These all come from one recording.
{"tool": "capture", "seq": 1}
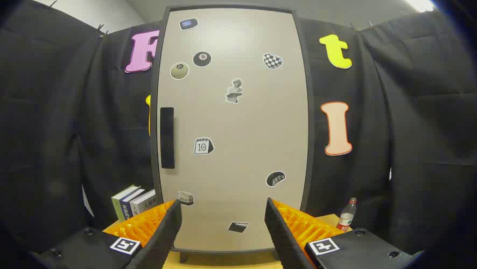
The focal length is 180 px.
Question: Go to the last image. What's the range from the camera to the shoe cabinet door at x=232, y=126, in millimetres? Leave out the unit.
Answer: 384

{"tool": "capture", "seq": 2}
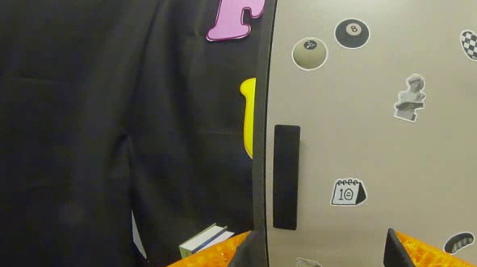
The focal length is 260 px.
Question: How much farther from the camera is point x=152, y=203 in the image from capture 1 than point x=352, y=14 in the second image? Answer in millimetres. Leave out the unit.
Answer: 258

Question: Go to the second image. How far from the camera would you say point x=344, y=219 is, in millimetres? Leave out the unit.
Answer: 304

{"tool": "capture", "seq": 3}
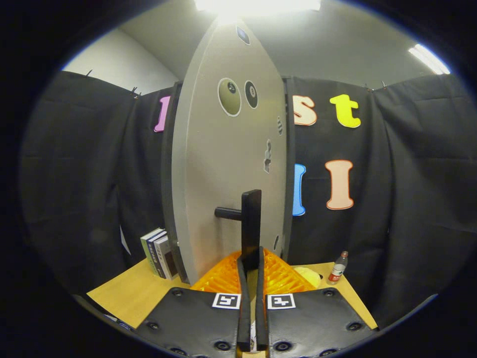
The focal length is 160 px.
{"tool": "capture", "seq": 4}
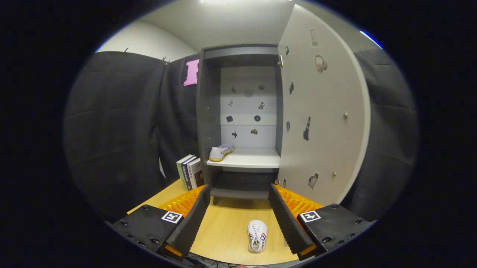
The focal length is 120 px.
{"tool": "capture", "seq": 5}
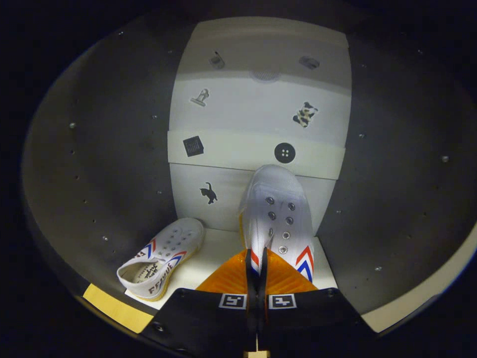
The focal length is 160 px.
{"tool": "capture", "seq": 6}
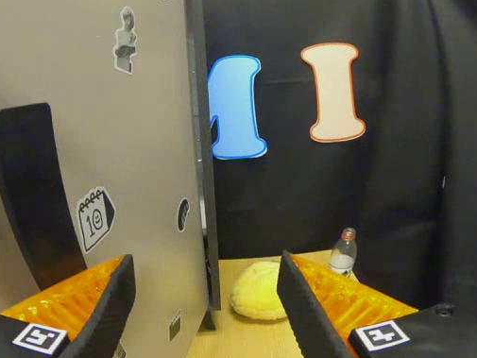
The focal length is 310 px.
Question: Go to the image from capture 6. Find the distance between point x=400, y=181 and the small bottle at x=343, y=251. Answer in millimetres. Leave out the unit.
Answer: 357

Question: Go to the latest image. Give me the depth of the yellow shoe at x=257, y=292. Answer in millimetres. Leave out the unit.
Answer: 656

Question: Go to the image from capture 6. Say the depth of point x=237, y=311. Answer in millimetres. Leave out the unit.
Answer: 661

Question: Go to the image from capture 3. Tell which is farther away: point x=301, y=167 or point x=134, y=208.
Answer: point x=134, y=208

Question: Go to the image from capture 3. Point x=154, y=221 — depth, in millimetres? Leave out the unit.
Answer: 562

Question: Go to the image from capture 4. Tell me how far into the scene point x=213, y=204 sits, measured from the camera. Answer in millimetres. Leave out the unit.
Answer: 373

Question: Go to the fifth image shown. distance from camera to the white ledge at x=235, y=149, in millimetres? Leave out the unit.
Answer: 306

